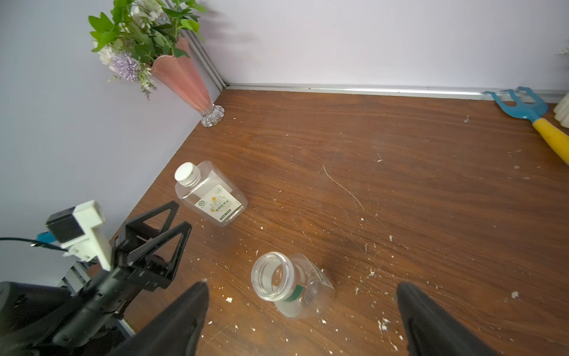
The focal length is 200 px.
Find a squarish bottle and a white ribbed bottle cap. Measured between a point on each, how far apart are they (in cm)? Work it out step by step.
Squarish bottle: pixel (206, 192), depth: about 38.7 cm
White ribbed bottle cap: pixel (188, 173), depth: about 36.0 cm
Offset in the image plane: about 3.9 cm
Depth offset = 38.7 - 36.0 = 2.7 cm
Total distance = sqrt(offset in the image plane^2 + depth offset^2) = sqrt(3.9^2 + 2.7^2) = 4.7 cm
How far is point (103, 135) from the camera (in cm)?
55.3
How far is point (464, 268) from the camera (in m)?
0.302
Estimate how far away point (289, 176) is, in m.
0.489
